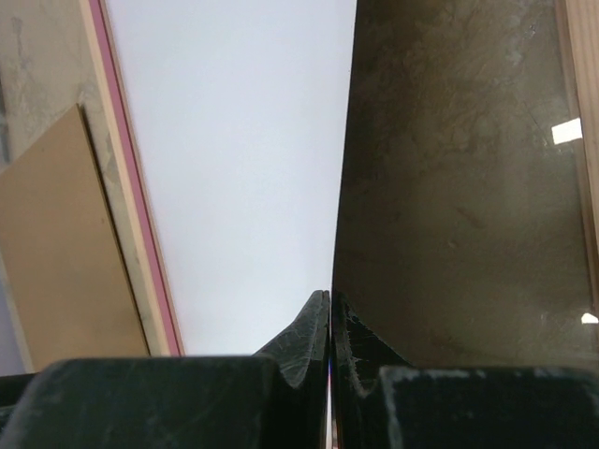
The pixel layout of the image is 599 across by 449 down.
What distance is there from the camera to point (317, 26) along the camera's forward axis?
209 millimetres

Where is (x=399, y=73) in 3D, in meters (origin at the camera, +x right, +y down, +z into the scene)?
(0.047, -0.071, 0.187)

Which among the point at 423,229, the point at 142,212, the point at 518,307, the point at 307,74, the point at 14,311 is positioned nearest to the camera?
the point at 518,307

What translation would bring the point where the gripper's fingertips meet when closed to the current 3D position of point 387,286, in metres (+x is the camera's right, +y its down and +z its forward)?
(0.035, 0.005, 0.065)

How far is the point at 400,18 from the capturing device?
18.2cm

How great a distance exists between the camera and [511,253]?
0.166 metres

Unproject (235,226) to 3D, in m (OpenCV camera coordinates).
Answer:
(-0.043, 0.002, 0.283)

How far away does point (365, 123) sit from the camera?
0.668ft

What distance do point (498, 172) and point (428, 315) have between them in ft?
0.256

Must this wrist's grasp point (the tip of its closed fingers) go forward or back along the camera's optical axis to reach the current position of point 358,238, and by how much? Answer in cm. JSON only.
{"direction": "forward", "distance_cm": 7.2}

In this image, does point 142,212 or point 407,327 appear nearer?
point 407,327

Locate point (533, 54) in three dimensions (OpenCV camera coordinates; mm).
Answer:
(90, -66, 149)

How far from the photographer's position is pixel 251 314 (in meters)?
0.292

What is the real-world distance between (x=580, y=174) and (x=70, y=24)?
0.437 meters

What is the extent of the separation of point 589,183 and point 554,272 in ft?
0.124

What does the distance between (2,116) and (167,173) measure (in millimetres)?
381

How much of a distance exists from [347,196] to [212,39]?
13.4 centimetres

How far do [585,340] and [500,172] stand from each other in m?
0.076

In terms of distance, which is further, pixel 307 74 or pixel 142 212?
pixel 142 212

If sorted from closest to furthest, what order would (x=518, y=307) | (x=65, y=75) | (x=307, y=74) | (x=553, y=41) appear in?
(x=553, y=41) < (x=518, y=307) < (x=307, y=74) < (x=65, y=75)

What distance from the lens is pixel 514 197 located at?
0.531ft

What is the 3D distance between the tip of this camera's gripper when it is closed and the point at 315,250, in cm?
9.6

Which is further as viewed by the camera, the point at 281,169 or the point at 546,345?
the point at 281,169

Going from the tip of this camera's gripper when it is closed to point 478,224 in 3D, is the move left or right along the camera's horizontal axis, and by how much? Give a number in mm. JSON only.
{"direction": "right", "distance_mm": 68}

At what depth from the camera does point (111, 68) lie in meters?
0.335

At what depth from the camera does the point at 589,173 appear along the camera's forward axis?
14.3 cm

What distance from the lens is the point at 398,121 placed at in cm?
19.2
